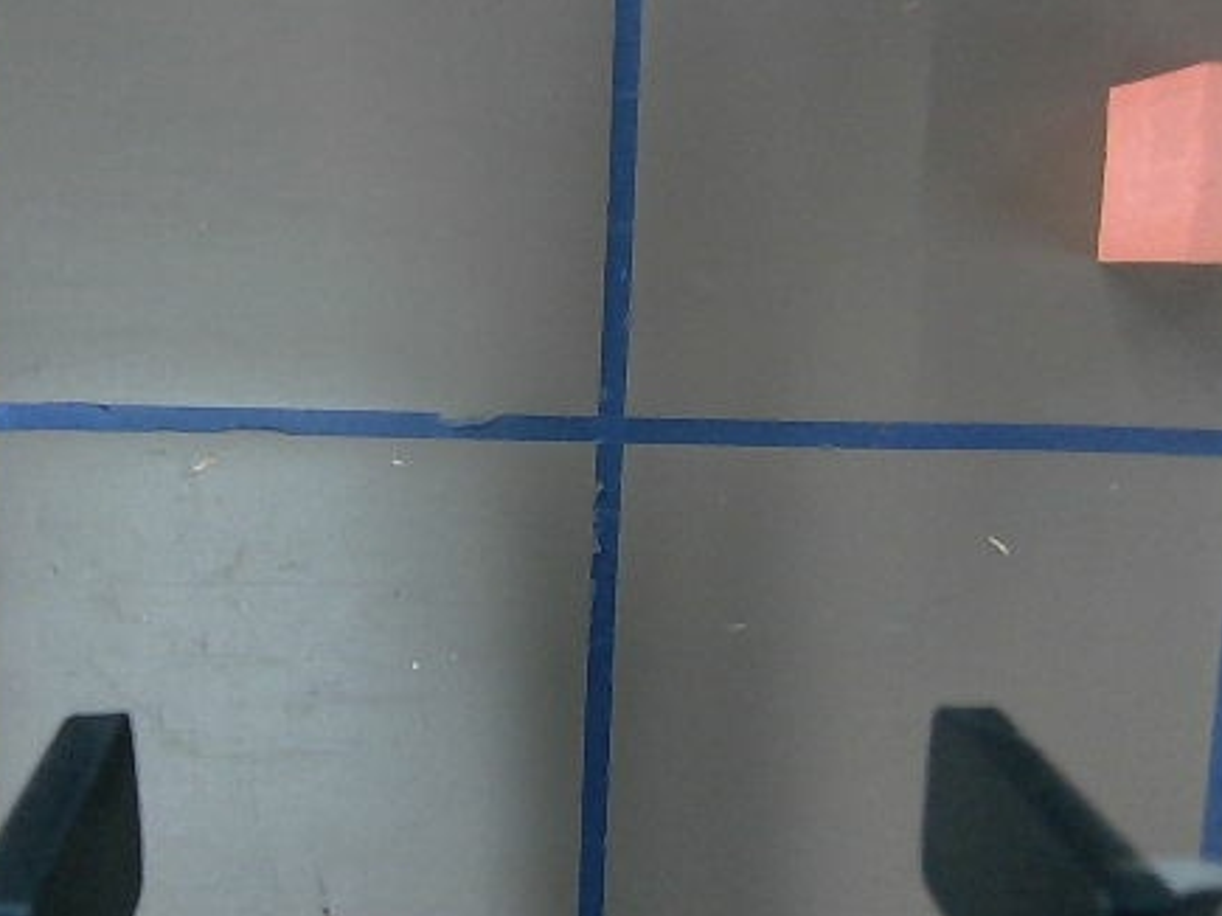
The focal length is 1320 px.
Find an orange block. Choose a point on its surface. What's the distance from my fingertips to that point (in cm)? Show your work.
Where the fingertips would meet: pixel (530, 736), depth ≈ 15.9 cm
Orange block: pixel (1209, 141), depth ≈ 41.7 cm
Ahead = object depth − fingertip depth = 41.7 − 15.9 = 25.8 cm
Right of the fingertips ≈ 23.5 cm
Down from the fingertips ≈ -12.6 cm
Straight-line distance = √(ahead² + right² + down²) = √(25.8² + 23.5² + (-12.6)²) = 37.1 cm
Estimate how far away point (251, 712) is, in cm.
50.0
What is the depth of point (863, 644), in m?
0.496
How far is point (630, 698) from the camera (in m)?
0.499
